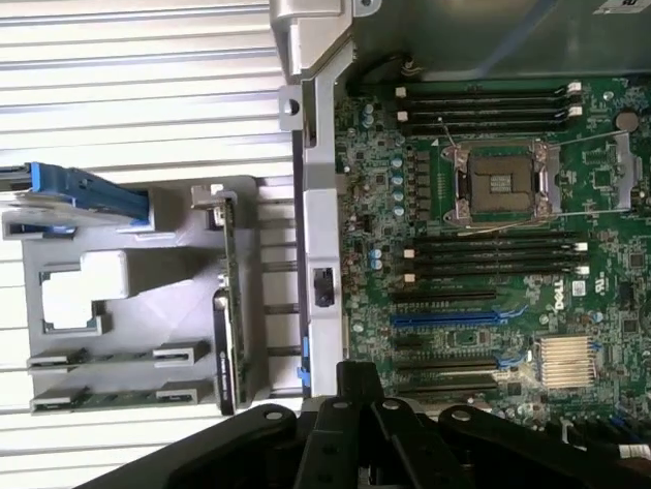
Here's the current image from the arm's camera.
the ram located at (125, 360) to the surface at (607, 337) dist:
42.7 centimeters
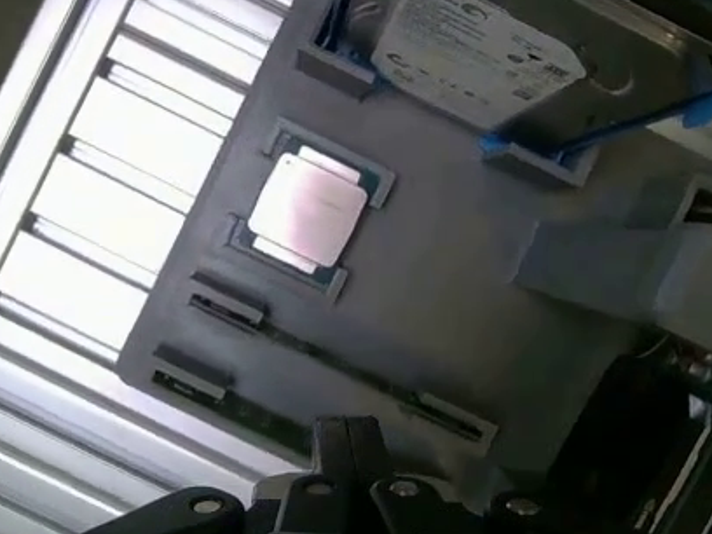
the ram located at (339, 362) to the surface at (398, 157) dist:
9.5 centimeters
